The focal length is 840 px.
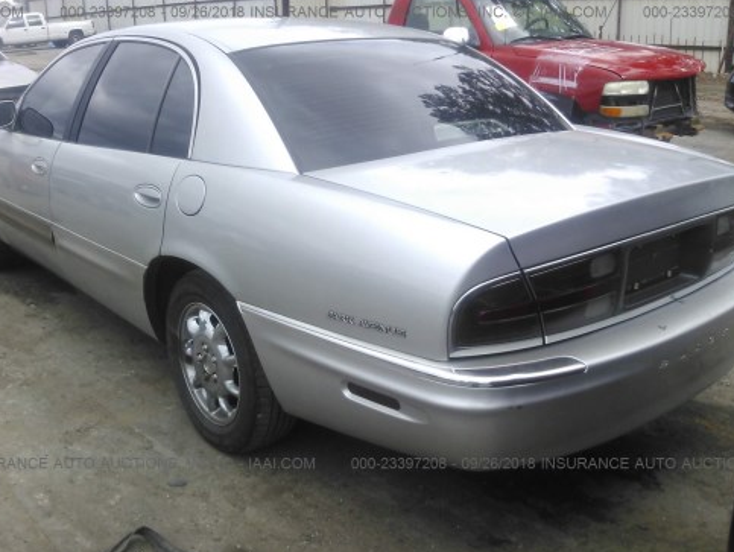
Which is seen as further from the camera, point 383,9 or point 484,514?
point 383,9

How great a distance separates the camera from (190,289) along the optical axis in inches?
129

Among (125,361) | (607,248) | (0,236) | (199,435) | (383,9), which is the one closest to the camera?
(607,248)

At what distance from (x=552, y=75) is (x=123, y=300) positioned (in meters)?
5.00

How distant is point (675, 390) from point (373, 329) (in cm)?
105

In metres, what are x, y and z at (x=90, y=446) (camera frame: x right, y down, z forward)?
(-1.16, 0.72, 3.48)

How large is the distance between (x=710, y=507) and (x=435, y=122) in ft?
5.74

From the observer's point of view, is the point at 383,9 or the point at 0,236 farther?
the point at 383,9

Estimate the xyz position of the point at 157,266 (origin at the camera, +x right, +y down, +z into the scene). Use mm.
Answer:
(-866, -38, 3431)

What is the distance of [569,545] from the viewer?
9.19 feet

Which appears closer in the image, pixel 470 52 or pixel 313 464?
pixel 313 464

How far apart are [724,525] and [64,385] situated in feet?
9.67

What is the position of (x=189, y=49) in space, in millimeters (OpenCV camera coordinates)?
(-752, -957, 3521)

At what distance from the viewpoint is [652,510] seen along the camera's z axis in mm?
2975

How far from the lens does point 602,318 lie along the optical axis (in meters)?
2.60

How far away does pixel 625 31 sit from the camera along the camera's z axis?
18154 mm

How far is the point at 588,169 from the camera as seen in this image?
2923 mm

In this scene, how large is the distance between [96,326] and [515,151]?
2.77m

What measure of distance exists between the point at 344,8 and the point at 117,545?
23.2 meters

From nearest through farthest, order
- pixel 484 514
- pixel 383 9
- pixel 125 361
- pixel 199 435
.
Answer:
pixel 484 514, pixel 199 435, pixel 125 361, pixel 383 9

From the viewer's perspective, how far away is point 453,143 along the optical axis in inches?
129

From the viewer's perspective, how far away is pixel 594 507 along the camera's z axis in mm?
3006

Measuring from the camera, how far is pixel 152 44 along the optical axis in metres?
3.79
